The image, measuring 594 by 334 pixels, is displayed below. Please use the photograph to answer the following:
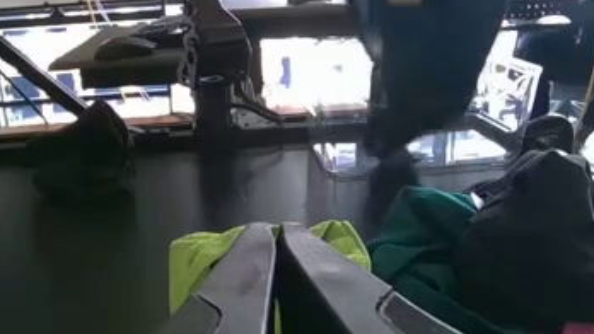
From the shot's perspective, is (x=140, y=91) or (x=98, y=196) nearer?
(x=98, y=196)

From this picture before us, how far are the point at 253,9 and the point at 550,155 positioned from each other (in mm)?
834

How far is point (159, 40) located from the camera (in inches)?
45.23

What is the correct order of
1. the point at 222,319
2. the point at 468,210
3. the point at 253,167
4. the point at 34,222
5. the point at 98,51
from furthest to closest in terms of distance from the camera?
the point at 98,51 → the point at 253,167 → the point at 34,222 → the point at 468,210 → the point at 222,319

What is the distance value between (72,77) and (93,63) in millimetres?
54

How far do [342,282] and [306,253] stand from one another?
0.040 ft

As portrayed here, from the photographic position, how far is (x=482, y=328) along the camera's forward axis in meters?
0.354

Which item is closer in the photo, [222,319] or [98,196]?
[222,319]

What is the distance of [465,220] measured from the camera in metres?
0.426

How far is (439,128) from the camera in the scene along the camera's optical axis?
597 mm

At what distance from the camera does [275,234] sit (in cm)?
10.0

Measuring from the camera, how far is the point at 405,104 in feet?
1.899

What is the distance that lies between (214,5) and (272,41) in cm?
49.3

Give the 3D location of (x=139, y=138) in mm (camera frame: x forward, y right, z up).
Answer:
(732, -215, 38)

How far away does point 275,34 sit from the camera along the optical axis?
3.715 feet

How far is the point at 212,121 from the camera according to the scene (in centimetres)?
73.9

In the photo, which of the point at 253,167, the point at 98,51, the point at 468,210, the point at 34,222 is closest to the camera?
the point at 468,210

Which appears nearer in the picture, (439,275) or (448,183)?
(439,275)

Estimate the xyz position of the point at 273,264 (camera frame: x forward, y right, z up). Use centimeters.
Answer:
(8.7, -0.4, -1.5)

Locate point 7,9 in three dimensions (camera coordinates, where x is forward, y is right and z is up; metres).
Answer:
(3.125, -1.749, 0.956)

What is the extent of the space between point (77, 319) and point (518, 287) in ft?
0.968

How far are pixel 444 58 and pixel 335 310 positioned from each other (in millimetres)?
518

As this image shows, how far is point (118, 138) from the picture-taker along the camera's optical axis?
0.573 meters
